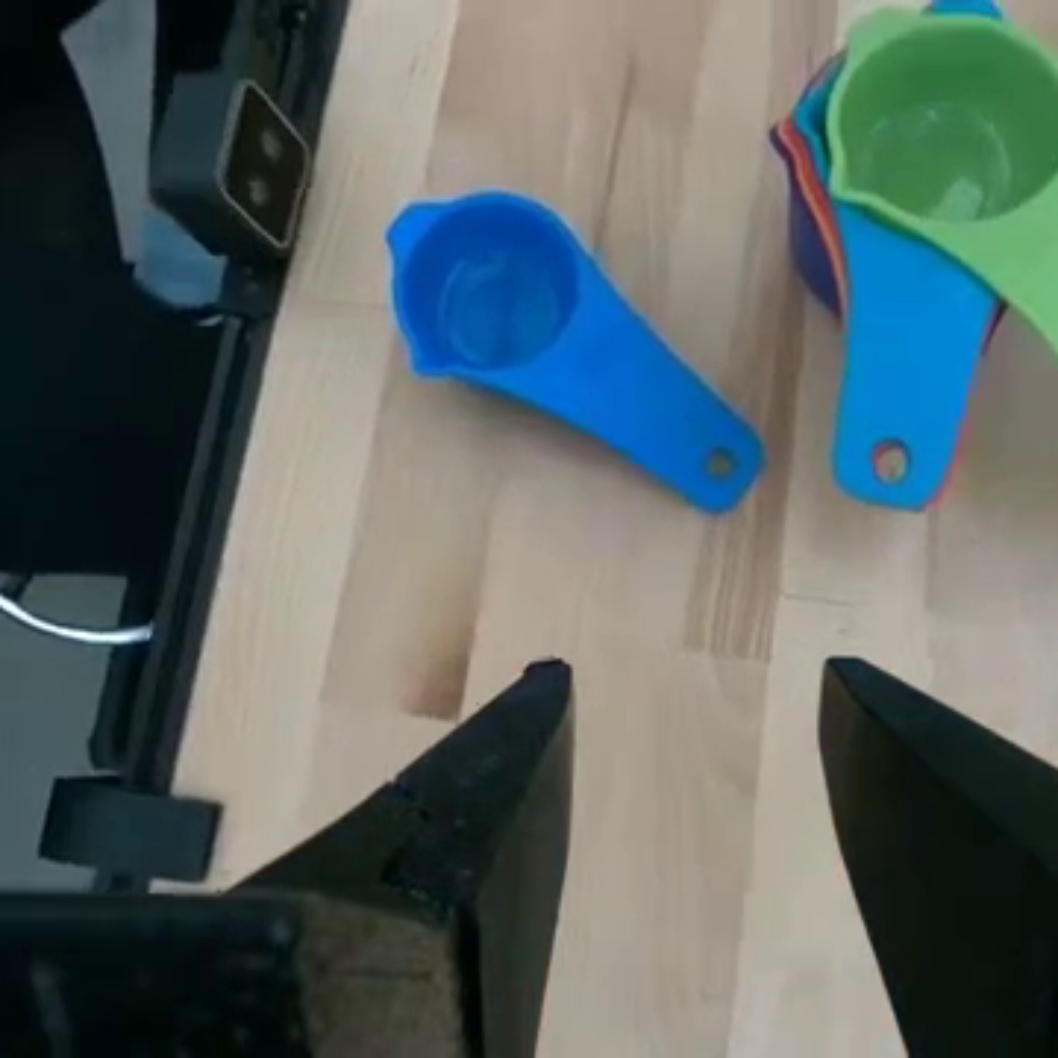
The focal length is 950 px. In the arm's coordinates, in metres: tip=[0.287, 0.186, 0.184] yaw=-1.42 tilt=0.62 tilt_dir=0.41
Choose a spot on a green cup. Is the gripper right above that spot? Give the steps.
Green cup: pixel (947, 133)
Spot straight below the gripper: (750, 740)
Error right in the image ≈ 0.066 m
Error up in the image ≈ 0.175 m
Image right, in the arm's axes = (cos(yaw), sin(yaw)) = (cos(-1.42), sin(-1.42)) = (0.150, -0.989)
Image up, in the arm's axes = (-sin(yaw), cos(yaw)) = (0.989, 0.150)
Move = error right · image right + error up · image up = 0.066 · (0.150, -0.989) + 0.175 · (0.989, 0.150) = (0.183, -0.039) m
Target = tip + move = (0.287, 0.186) + (0.183, -0.039) = (0.470, 0.147) m
Length of the move = √(0.183² + (-0.039)²) = 0.187 m
Lined up (within 0.02 m)? 0.187 ≥ 0.02, so no
